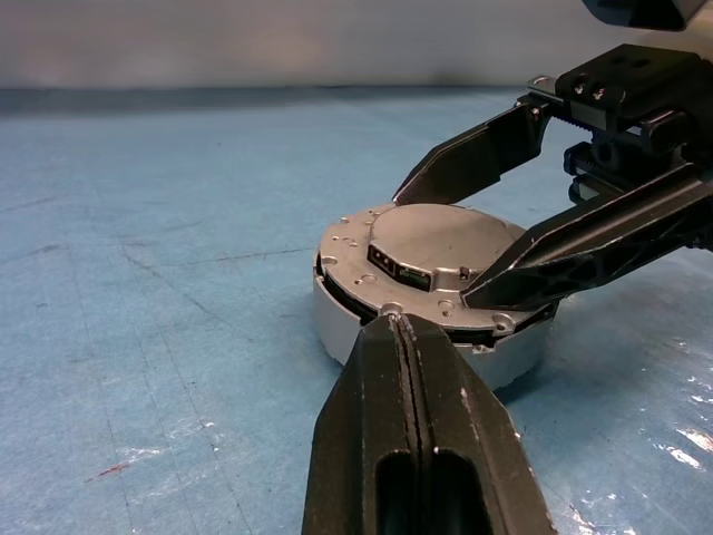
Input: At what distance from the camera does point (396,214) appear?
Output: Its depth is about 7 inches.
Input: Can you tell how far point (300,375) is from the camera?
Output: 7 inches from the camera.
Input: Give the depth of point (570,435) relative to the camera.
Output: The depth is 6 inches.
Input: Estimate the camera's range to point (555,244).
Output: Maybe 5 inches.
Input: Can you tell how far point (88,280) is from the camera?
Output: That's 8 inches.
